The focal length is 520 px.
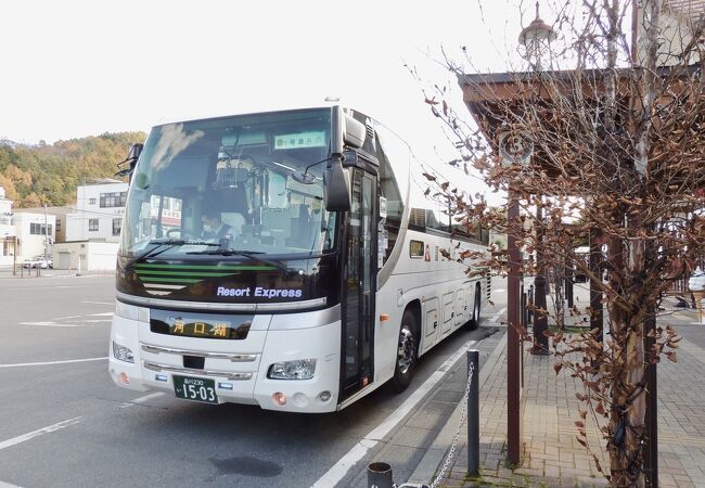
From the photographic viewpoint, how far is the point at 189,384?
15.1 ft

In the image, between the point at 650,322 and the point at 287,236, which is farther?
the point at 287,236

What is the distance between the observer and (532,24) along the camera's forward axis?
2.85m

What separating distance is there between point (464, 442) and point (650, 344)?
225 cm

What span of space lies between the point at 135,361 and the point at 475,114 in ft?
12.6

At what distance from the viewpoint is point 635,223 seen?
2.67m

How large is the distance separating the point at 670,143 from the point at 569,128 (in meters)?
0.51

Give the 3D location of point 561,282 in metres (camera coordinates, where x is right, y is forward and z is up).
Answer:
(1.39, 3.44, -0.26)

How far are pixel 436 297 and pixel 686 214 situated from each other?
580cm

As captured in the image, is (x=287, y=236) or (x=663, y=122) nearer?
(x=663, y=122)

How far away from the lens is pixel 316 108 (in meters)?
4.86

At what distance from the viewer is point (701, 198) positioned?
89.6 inches

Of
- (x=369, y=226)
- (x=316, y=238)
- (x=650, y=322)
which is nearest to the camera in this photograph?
(x=650, y=322)

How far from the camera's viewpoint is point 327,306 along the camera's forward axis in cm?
451

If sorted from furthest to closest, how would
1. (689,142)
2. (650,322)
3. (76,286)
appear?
(76,286) > (650,322) > (689,142)

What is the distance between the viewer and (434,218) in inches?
330

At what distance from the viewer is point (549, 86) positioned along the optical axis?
285cm

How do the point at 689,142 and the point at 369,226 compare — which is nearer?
the point at 689,142

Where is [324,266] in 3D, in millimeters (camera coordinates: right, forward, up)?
(-242, 4527, -195)

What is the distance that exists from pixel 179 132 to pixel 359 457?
3.59 meters

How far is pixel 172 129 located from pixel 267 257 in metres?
1.90

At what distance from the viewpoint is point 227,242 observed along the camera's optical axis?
4.64 m

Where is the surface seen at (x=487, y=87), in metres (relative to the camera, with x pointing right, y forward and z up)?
(0.81, 3.09, 0.94)
